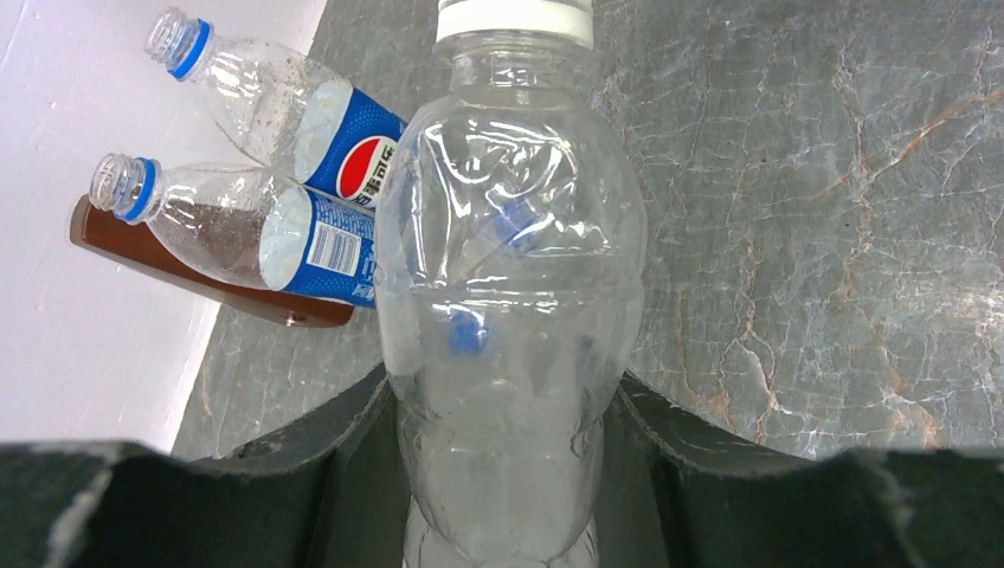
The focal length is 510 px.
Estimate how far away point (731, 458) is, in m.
0.068
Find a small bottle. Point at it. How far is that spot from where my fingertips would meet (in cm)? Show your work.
Where the fingertips would meet: pixel (503, 349), depth ≈ 14.9 cm
Small bottle: pixel (256, 231), depth ≈ 26.7 cm
Ahead = object depth − fingertip depth = 26.7 − 14.9 = 11.8 cm
Right of the fingertips ≈ -13.1 cm
Down from the fingertips ≈ -4.7 cm
Total distance = √(ahead² + right² + down²) = √(11.8² + (-13.1)² + (-4.7)²) = 18.2 cm
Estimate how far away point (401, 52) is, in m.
0.517
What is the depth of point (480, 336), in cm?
8.5
